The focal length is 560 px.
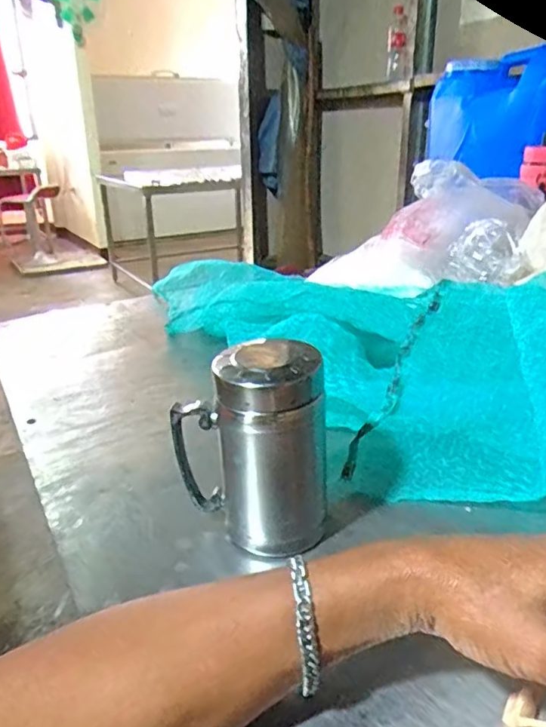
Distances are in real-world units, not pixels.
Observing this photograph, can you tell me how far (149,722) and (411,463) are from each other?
0.291 meters

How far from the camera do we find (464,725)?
0.946ft

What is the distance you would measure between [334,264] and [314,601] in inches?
27.06

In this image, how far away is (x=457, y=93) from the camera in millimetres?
1184

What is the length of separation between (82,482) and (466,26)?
1.473 meters

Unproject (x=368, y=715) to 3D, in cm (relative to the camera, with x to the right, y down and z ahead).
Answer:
(5.0, 18.5, 29.4)

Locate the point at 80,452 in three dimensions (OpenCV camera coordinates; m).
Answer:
(-0.186, 0.086, 0.541)

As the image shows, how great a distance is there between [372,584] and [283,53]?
1847 mm

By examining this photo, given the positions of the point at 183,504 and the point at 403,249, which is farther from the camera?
the point at 403,249

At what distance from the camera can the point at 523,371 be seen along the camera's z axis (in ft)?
1.662

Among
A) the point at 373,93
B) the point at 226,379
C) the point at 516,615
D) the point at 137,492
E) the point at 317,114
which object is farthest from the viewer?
the point at 317,114

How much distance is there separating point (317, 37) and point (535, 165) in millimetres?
1102

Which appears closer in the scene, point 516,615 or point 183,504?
point 516,615

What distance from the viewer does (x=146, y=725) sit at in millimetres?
247

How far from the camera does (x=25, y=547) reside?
4.789 ft

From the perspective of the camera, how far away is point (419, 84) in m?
1.519

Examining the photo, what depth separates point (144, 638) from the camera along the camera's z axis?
0.891 feet

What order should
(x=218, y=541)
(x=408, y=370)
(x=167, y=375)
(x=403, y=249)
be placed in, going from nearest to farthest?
(x=218, y=541) < (x=408, y=370) < (x=167, y=375) < (x=403, y=249)

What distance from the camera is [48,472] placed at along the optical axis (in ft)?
1.693

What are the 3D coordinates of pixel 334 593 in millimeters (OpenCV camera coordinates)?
(30, 112, 272)

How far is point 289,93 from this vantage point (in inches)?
72.17

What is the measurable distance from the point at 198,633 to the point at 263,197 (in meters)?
1.857

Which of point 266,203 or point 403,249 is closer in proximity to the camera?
point 403,249
